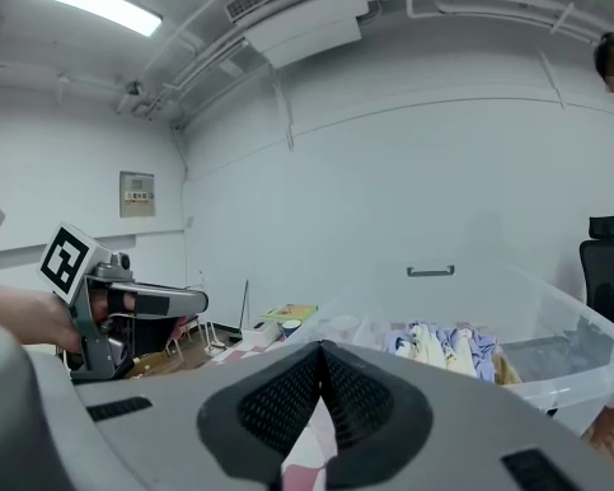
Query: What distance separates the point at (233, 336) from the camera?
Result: roughly 2.20 m
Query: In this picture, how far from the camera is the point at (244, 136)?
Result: roughly 1.94 m
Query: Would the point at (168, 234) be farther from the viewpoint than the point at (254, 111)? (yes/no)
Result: yes
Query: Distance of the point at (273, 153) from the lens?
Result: roughly 1.81 m
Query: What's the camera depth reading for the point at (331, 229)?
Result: roughly 1.62 m
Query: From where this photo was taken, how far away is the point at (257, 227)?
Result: roughly 1.97 m
